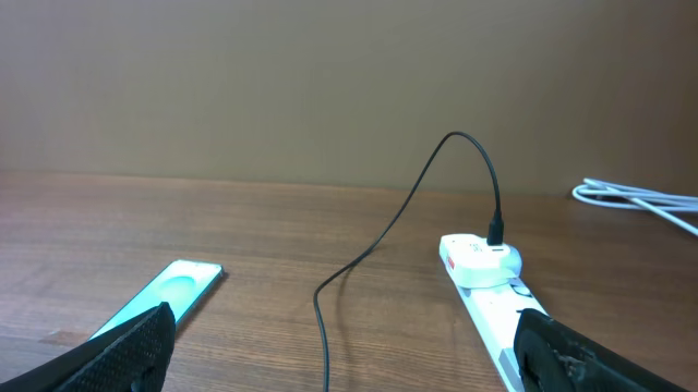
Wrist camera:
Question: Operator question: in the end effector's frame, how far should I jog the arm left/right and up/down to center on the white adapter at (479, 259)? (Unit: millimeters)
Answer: 130 mm to the right and 131 mm down.

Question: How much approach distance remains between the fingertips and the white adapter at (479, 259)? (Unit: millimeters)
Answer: About 219 mm.

